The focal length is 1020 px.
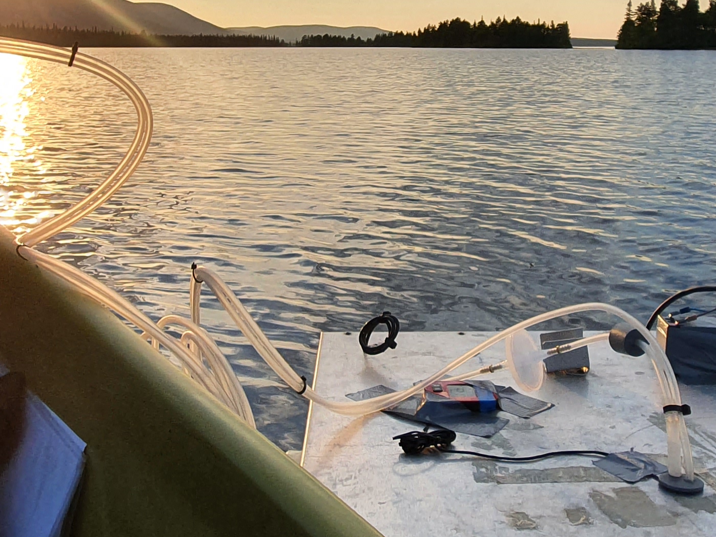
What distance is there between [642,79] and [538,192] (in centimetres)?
4007

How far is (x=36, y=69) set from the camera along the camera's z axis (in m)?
60.2

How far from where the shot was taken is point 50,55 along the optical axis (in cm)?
313

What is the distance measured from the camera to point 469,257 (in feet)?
29.6

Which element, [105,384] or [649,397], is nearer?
[105,384]

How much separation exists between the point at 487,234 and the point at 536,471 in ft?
24.6

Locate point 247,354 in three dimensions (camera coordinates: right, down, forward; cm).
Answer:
(-64, 50, 621)

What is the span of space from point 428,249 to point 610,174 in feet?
19.4

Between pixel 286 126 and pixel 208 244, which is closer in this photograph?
pixel 208 244

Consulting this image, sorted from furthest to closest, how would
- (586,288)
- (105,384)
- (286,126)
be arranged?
(286,126) → (586,288) → (105,384)

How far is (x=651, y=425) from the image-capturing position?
2.96 m

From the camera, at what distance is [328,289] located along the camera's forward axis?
25.8ft

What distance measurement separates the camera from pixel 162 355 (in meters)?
2.25

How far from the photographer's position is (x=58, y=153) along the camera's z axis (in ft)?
52.4

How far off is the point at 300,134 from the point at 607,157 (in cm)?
603

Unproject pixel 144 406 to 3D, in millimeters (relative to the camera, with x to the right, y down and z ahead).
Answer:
(-400, 258, 2001)

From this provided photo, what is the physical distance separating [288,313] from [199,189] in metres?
5.62

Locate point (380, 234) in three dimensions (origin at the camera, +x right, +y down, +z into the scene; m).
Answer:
(0.24, -0.35, 9.87)

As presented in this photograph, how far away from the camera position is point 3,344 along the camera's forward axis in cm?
279

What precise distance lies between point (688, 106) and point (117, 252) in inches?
942

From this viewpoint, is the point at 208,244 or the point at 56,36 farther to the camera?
the point at 56,36

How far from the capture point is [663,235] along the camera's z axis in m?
10.1

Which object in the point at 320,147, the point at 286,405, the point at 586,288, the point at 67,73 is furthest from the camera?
the point at 67,73
